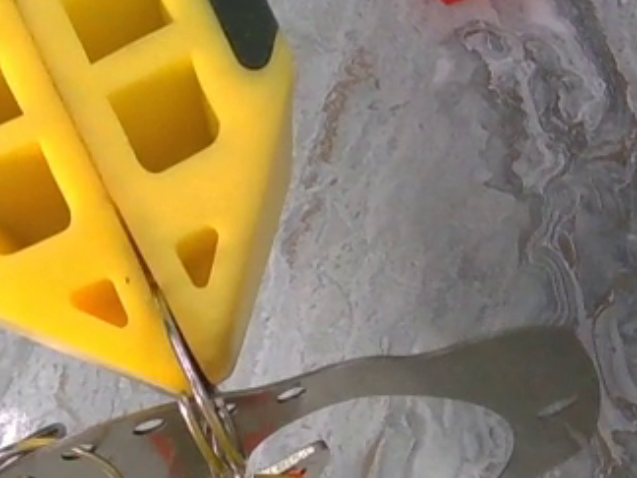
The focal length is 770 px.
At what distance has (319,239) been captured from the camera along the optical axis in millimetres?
314

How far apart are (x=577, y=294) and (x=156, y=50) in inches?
9.70

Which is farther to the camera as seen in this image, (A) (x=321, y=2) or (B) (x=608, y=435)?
(A) (x=321, y=2)

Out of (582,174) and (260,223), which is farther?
(582,174)

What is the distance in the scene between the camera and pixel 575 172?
0.329 metres

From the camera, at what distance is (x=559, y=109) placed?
349 mm

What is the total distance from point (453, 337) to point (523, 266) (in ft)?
0.139

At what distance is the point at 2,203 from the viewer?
86mm

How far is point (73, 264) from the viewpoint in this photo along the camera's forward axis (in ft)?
0.268

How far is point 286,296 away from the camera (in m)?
0.300

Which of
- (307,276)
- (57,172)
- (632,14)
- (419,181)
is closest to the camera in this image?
(57,172)

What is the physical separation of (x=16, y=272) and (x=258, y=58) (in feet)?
0.118

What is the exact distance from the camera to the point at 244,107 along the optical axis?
0.087 meters

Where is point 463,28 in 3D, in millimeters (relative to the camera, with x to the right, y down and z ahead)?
(69, -102, 379)

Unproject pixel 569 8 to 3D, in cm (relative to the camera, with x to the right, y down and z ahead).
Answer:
(12.1, -11.2, 38.5)

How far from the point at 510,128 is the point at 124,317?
0.283 meters

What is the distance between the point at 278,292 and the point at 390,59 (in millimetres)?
135

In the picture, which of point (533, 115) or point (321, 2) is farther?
point (321, 2)

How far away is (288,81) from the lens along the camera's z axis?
9.0 cm

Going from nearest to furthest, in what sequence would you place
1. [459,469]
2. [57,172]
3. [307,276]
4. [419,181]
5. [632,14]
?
[57,172]
[459,469]
[307,276]
[419,181]
[632,14]

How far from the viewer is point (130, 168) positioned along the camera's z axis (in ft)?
0.275

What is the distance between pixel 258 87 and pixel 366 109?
0.884 ft

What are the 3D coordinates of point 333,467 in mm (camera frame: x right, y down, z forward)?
(5, 78, 264)
